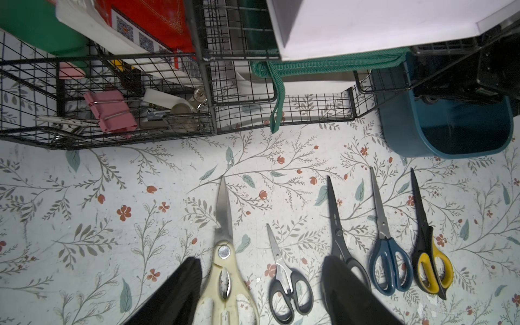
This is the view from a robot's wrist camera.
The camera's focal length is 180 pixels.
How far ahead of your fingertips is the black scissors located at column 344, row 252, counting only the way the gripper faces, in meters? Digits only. 0.115
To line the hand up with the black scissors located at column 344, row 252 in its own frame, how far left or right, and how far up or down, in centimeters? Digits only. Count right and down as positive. (+12.0, +13.6)
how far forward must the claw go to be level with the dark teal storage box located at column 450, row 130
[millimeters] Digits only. 237
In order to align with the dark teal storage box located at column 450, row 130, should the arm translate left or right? right
